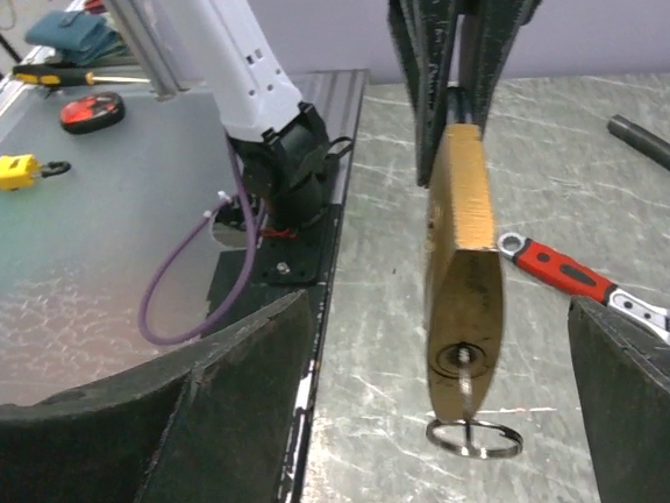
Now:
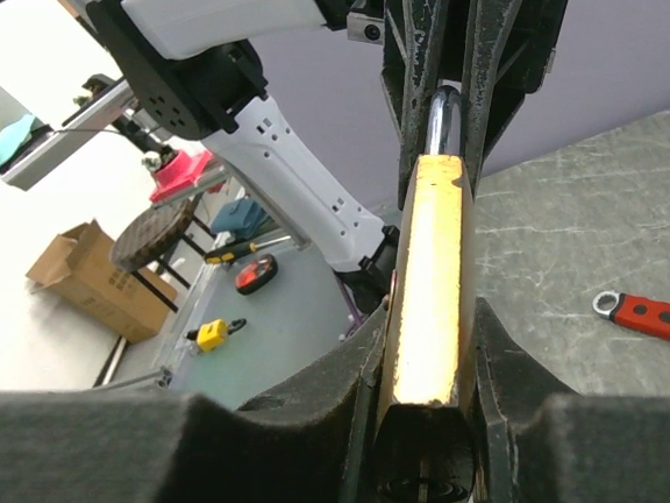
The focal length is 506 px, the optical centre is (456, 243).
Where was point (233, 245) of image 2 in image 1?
[58, 67]
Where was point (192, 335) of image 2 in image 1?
out of view
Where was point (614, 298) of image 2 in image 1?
[519, 241]
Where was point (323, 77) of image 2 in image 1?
out of view
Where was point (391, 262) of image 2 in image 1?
[298, 144]
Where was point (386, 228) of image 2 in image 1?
[304, 105]
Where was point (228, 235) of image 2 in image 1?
[51, 53]
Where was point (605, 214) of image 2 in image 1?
[521, 158]
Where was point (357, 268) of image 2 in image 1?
[259, 139]
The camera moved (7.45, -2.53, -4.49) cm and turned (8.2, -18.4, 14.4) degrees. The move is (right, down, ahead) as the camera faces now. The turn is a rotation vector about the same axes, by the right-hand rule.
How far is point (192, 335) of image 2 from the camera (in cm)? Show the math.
In image 1: out of view, so can't triangulate
Estimated depth: about 85.8 cm
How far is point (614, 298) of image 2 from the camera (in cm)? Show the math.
In image 1: (519, 241)
Lens distortion: small
Corrected for the turn = (519, 241) rotated by (-8.2, 18.4, -14.4) degrees = (704, 278)
Disparity in x = 704 - 614 = 90 px
Pixels from centre = 704 - 456 = 248 px
Depth = (focal length * move right - pixels from centre * move ahead) / disparity = (506 * 7.45 - 248 * (-4.49)) / 90 = (3769.7 - (-1113.52)) / 90 = 4883.22 / 90 = 54.3 cm
